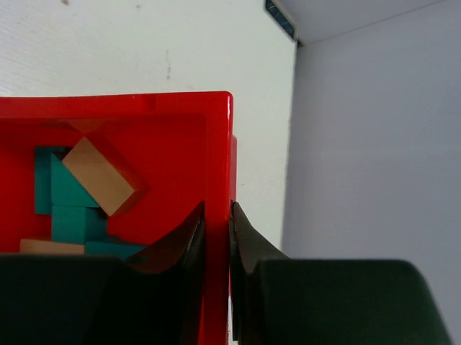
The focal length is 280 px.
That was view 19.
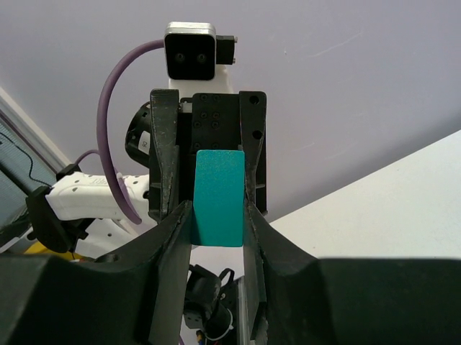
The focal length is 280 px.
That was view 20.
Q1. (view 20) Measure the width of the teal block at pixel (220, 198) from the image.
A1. About 2.5 centimeters

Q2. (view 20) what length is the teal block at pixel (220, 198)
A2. About 4.9 centimeters

